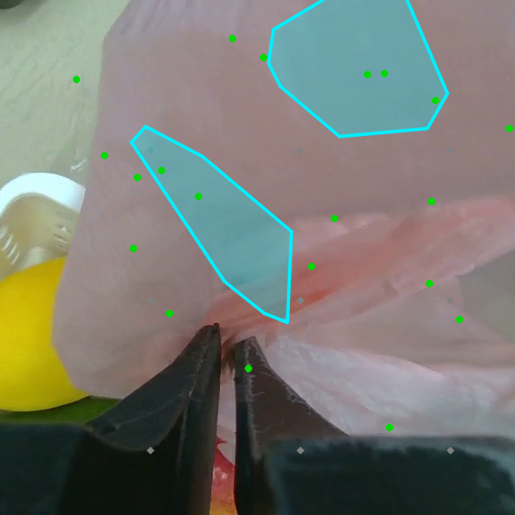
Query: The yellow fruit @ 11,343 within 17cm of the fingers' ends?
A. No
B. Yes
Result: B. Yes
